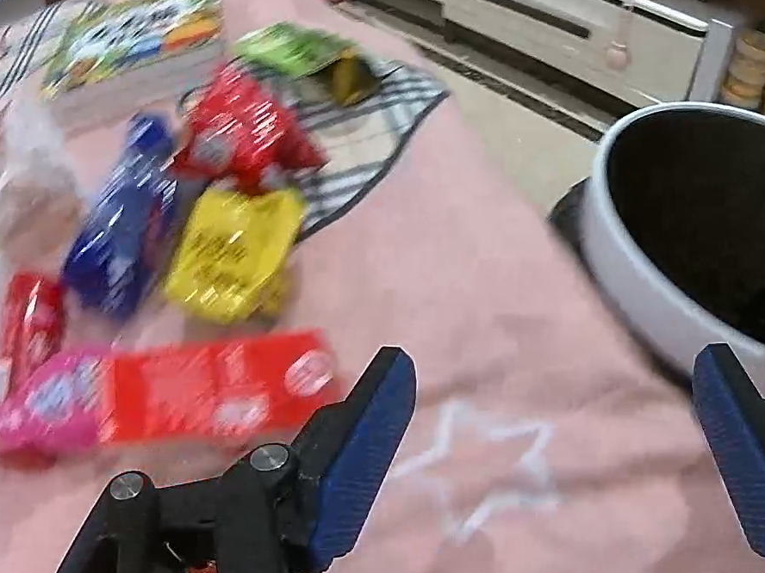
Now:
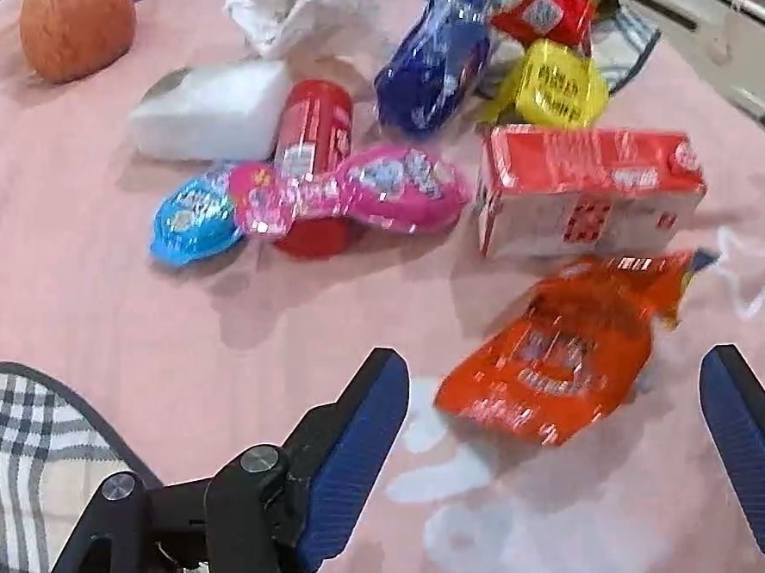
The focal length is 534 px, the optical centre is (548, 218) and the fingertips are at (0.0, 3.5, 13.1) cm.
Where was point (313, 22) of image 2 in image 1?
[15, 205]
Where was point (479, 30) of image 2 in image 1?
[155, 185]
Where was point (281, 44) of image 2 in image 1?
out of view
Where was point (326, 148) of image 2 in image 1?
[19, 362]
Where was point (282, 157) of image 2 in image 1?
out of view
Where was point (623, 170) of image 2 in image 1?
[232, 400]
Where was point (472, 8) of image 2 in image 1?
[148, 158]
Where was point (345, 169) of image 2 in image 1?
[25, 392]
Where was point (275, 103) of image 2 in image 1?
out of view
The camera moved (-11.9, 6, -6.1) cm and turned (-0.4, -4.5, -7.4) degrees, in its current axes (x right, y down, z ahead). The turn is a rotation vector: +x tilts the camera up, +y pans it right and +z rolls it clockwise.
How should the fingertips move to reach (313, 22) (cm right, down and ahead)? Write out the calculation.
In image 1: (15, 205)
Lens distortion: too large to triangulate
Estimated depth ≈ 23.4 cm
Right of the camera ≈ -11.7 cm
Down from the camera ≈ -9.8 cm
From the fingertips = (right, down, depth) - fingertips = (-11.7, -9.8, 23.4) - (0.0, 3.5, 13.1) = (-11.7, -13.3, 10.3) cm
Between the fingers? no
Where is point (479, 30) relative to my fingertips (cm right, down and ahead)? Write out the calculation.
In image 1: (155, 185)
Lens distortion: too large to triangulate
Estimated depth ≈ 25.9 cm
Right of the camera ≈ -3.5 cm
Down from the camera ≈ -9.6 cm
From the fingertips = (right, down, depth) - fingertips = (-3.5, -9.6, 25.9) - (0.0, 3.5, 13.1) = (-3.5, -13.1, 12.8) cm
Between the fingers? no
